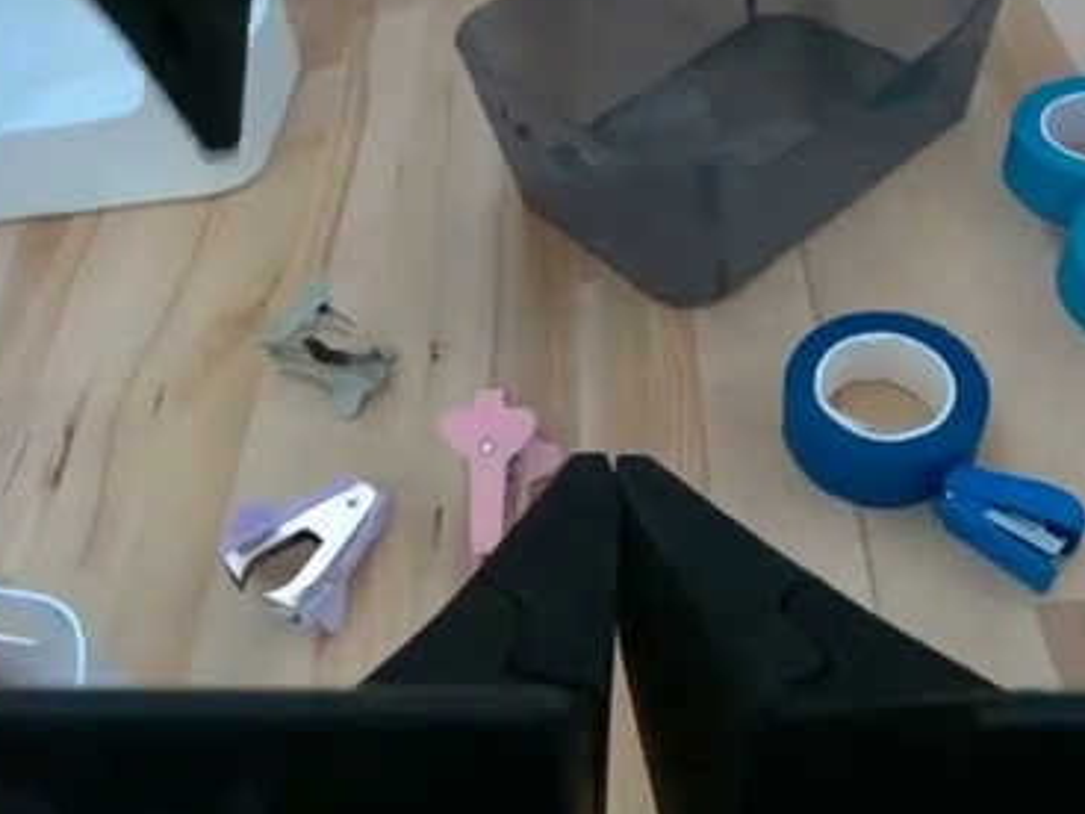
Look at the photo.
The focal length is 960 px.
Input: In the camera's view, should the gripper head left or right to get from the pink staple remover to the stapler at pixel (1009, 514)?
[A] right [B] left
Output: A
Input: Is a leftward sweep from the image centre the one that risks meeting the stapler?
[A] yes [B] no
Output: B
